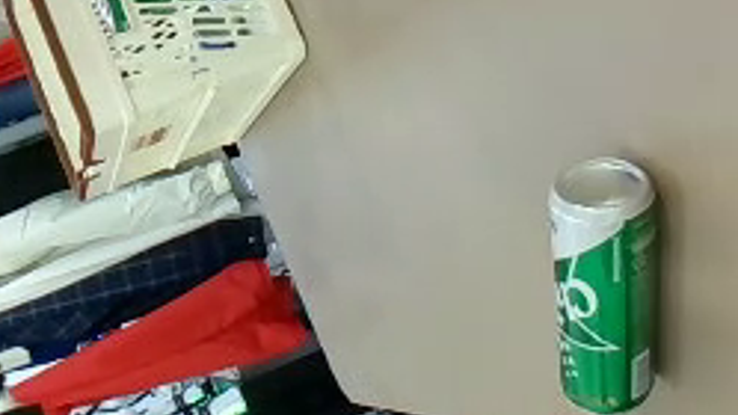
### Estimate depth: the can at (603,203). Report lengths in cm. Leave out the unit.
52

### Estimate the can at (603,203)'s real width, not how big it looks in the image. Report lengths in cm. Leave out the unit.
5

